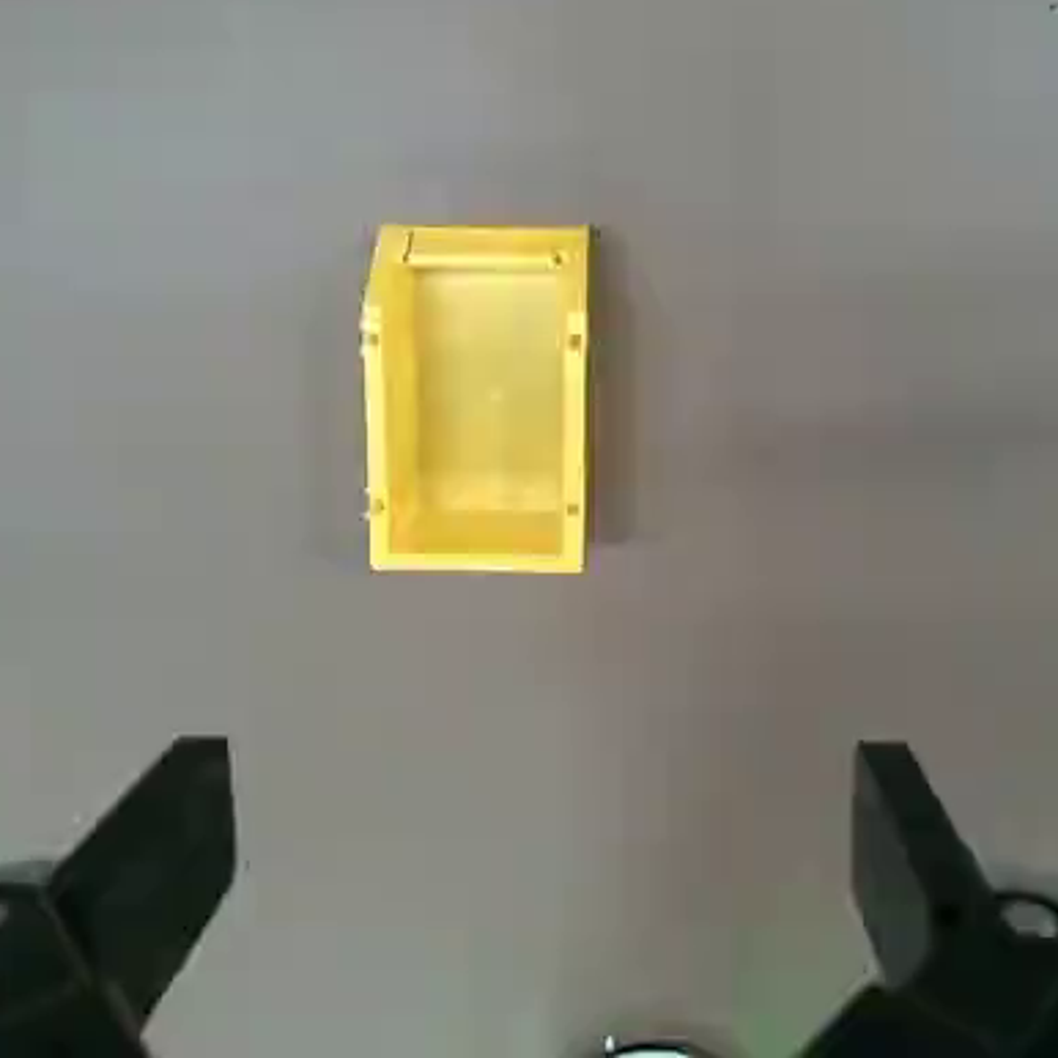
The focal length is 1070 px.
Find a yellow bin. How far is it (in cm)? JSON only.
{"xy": [475, 311], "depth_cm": 61.1}
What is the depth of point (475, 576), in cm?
64.9
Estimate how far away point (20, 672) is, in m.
0.67
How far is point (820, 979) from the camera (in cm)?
70.1
